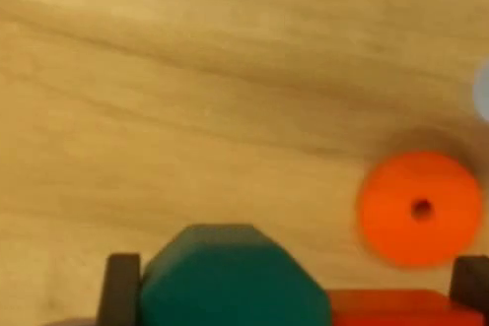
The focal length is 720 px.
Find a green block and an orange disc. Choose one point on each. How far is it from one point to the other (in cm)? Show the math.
Green block: pixel (235, 304), depth ≈ 13.7 cm
Orange disc: pixel (419, 194), depth ≈ 22.0 cm
Difference in the image plane ≈ 6.8 cm
Depth difference = 22.0 − 13.7 = 8.3 cm
Distance = √(difference in the image plane² + depth difference²) = √(6.8² + 8.3²) = 10.7 cm
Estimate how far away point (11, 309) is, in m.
0.251
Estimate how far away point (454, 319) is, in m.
0.141
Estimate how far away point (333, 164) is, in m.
0.231
